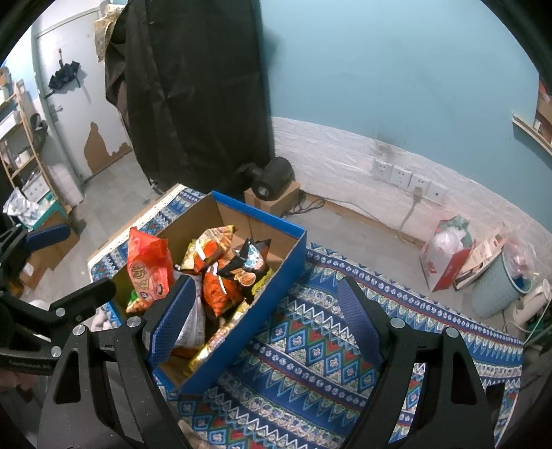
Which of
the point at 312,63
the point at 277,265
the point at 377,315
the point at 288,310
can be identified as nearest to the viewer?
the point at 377,315

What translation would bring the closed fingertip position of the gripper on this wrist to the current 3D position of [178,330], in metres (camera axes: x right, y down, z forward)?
(-0.043, 0.013, -0.045)

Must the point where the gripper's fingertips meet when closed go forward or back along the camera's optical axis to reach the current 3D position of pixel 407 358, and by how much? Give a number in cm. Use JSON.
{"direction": "back", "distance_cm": 7.9}

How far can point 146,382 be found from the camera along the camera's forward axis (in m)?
0.043

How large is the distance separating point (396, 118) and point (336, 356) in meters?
0.747

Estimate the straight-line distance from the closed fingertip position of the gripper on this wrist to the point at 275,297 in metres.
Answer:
0.207

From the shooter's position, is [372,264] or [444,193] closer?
[444,193]

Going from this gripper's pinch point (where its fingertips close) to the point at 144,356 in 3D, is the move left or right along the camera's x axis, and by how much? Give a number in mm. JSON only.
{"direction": "left", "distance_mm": 46}

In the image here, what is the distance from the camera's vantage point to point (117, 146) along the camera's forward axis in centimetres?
191.3

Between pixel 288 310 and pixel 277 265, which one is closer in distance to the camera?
pixel 288 310

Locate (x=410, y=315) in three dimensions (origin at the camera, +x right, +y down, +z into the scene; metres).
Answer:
(0.260, 0.167, 0.296)

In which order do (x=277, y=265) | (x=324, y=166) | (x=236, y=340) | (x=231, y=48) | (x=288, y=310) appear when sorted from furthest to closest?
(x=324, y=166), (x=231, y=48), (x=277, y=265), (x=288, y=310), (x=236, y=340)

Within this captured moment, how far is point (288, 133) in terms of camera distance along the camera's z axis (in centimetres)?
93.3

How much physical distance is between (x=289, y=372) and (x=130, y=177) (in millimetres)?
1934

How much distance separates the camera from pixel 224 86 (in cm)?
64.9

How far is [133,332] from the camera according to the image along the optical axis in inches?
2.46

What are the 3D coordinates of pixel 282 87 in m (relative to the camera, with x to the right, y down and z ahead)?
(0.068, -0.587, 0.783)

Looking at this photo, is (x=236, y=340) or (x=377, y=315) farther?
(x=236, y=340)

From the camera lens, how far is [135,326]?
6.6 centimetres

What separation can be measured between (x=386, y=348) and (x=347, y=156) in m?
0.878

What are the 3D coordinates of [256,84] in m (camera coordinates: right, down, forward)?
(-0.044, -0.581, 0.755)

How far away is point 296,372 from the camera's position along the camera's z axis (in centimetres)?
25.9

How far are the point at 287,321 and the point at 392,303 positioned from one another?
0.193 metres

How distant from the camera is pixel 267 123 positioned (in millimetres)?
952

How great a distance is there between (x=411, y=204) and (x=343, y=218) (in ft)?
1.147

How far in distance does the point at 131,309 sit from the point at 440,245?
2.843 feet

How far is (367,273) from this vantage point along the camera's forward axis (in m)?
0.359
